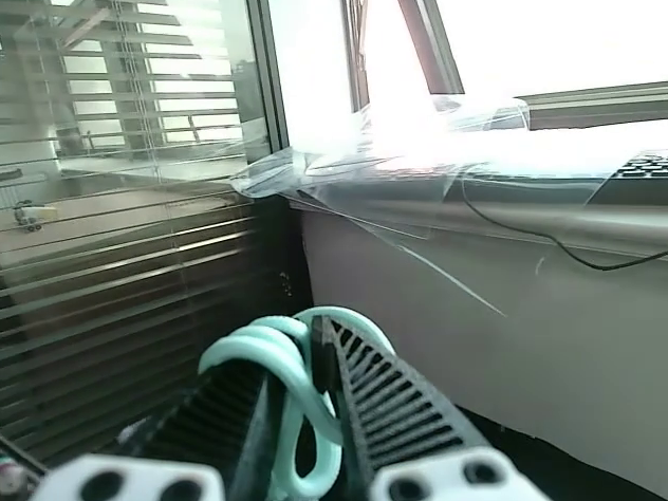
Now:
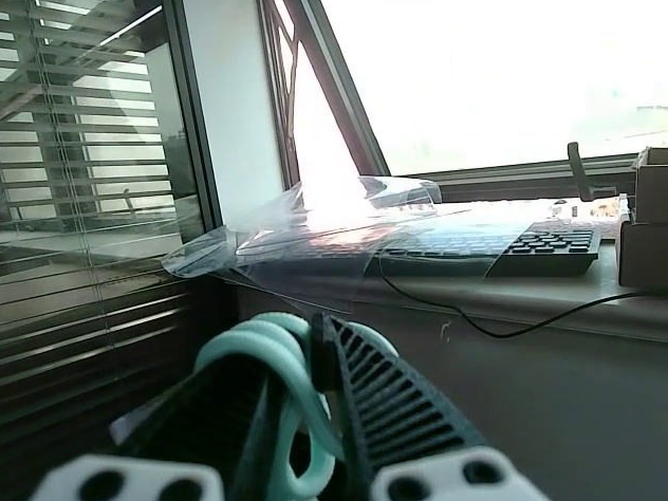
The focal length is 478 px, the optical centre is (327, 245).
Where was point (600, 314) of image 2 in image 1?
out of view
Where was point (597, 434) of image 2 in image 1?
out of view
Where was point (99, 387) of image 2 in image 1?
[170, 303]
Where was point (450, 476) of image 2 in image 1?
on the gripper
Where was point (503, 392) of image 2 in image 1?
[597, 331]
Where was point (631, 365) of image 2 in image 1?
out of view
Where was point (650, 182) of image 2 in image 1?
out of view
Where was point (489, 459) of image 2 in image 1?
on the gripper
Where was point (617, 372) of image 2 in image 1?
out of view
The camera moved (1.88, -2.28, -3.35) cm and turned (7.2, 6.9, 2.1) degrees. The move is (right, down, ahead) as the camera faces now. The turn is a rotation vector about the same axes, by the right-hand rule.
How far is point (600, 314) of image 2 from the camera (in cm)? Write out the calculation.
Same point in image 1: out of view, so can't triangulate
Depth by eye ≈ 40.3 cm
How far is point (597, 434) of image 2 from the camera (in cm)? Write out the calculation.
Same point in image 1: out of view, so can't triangulate
Depth by eye ≈ 43.6 cm
